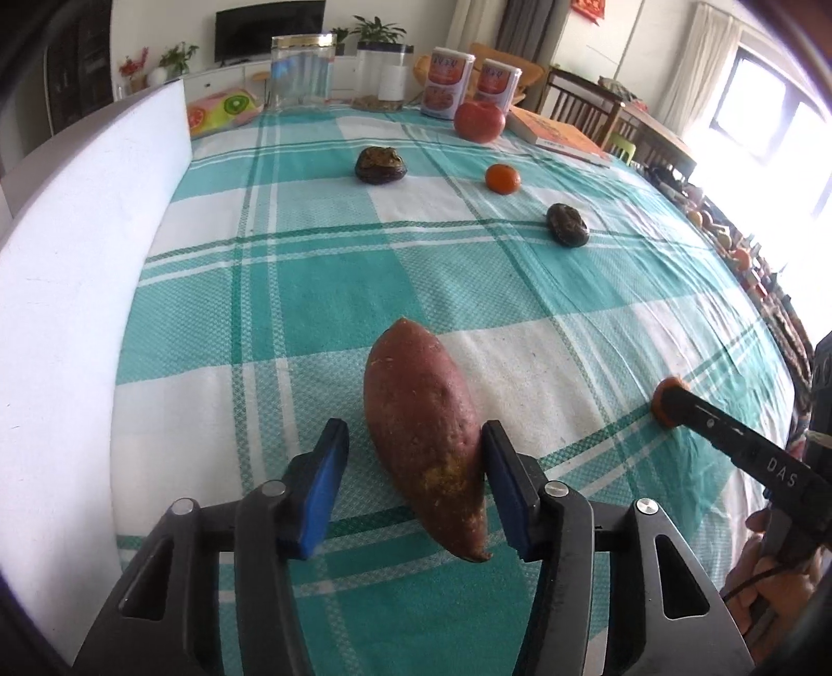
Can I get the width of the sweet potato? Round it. 0.04 meters
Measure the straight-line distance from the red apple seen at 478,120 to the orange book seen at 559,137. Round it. 0.21 meters
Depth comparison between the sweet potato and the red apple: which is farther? The red apple
